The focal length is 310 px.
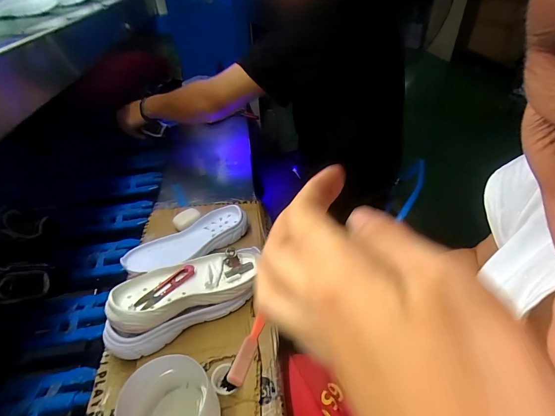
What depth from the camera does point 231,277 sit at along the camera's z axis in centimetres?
50.1

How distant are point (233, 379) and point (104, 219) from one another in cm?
69.0

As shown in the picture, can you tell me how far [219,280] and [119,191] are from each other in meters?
0.55

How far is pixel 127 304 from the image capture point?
445mm

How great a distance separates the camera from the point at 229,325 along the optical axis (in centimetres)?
48.4

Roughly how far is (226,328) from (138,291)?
0.14m

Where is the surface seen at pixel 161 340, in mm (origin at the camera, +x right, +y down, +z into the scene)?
(-165, 188, 445)

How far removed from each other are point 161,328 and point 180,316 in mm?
28

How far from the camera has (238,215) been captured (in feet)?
2.15

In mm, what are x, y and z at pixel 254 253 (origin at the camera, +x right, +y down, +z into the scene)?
(-40, 81, 549)

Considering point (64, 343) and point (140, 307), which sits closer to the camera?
point (140, 307)

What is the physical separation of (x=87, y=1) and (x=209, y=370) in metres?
0.95

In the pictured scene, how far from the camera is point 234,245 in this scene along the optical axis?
0.63 metres

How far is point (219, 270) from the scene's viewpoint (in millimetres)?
520

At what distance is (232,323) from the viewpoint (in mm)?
487

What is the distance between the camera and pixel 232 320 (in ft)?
1.60

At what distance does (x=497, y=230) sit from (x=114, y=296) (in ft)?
1.56

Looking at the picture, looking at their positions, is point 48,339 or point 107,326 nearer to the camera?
point 107,326

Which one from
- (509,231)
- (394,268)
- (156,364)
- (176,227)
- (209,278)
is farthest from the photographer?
(176,227)

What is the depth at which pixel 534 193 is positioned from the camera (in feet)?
0.82

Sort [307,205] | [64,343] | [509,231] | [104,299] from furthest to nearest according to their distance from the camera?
[104,299] > [64,343] > [509,231] > [307,205]

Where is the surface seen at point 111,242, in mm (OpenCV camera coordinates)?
(-378, 80, 718)

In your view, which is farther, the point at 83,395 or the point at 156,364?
the point at 83,395
